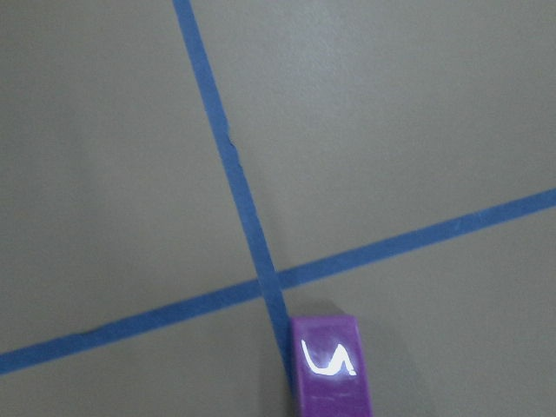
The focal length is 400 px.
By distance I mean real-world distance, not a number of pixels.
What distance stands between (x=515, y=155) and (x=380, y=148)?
79mm

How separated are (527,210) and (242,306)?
16.9 centimetres

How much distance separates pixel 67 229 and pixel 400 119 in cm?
19.6

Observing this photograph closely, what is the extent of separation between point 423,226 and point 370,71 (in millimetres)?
96

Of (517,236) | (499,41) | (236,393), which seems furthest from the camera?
(499,41)

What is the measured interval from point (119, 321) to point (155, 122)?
0.361 feet

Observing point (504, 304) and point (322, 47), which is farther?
point (322, 47)

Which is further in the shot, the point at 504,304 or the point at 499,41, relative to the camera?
the point at 499,41

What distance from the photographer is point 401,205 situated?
0.226 meters

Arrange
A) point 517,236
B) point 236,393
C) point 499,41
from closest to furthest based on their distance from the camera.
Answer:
point 236,393 < point 517,236 < point 499,41

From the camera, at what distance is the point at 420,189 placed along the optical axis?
0.749 ft

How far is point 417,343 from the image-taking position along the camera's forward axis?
0.214 m

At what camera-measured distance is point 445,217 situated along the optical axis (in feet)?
0.742

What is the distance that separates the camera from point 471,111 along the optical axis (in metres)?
0.238

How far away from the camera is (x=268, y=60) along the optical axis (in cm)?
23.8

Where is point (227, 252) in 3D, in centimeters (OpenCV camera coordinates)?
(-2.8, 2.2, 21.8)

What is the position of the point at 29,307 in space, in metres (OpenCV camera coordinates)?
(-0.129, 0.050, 0.209)

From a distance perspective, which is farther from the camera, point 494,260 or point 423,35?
point 423,35

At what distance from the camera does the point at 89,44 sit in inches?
9.25

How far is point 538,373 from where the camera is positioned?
8.40 inches

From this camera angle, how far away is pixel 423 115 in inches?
9.30

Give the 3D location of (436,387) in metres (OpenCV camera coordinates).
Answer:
(0.082, 0.092, 0.210)

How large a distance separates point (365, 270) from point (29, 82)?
21.7cm
